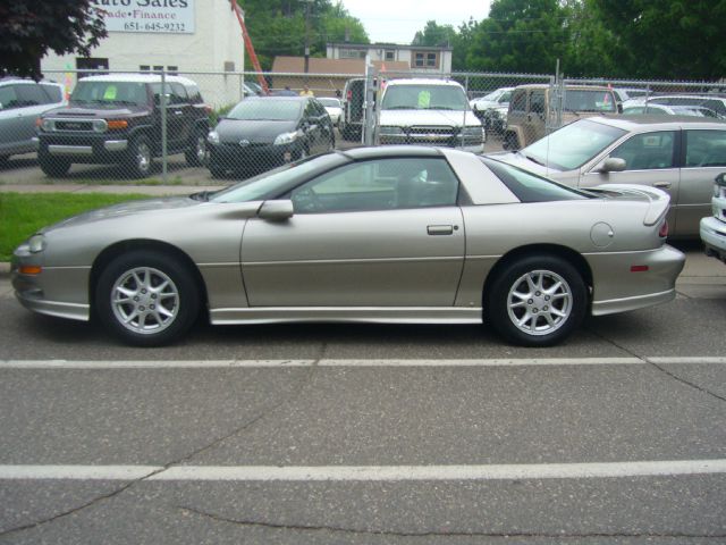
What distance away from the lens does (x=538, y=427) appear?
432 cm

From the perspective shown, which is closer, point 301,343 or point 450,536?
point 450,536

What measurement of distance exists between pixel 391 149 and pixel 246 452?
2.83m

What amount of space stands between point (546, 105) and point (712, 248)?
24.4ft

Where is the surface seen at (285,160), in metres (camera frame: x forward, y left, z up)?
(12.89, 1.30, 1.87)

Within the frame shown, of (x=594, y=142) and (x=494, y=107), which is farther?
(x=494, y=107)

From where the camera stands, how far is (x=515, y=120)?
654 inches

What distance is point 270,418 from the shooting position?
14.4 ft

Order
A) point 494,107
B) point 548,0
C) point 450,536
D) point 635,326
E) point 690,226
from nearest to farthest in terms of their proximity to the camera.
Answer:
point 450,536 → point 635,326 → point 690,226 → point 494,107 → point 548,0

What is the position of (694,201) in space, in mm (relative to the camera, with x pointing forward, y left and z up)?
(8875, -3826, 818)

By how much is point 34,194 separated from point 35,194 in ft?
0.09

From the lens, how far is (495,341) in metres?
5.93

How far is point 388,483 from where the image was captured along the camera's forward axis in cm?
365

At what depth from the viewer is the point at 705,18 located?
2470cm

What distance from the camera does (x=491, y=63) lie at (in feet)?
173

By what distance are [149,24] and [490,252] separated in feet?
84.1

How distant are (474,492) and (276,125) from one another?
10.5 m

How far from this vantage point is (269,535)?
321cm

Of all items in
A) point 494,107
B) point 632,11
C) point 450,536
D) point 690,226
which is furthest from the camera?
point 632,11

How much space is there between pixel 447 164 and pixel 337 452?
2.65 metres

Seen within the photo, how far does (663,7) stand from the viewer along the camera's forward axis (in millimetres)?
25906

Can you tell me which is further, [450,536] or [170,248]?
[170,248]

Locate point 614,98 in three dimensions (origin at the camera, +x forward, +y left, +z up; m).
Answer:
(17.02, -5.56, 3.85)
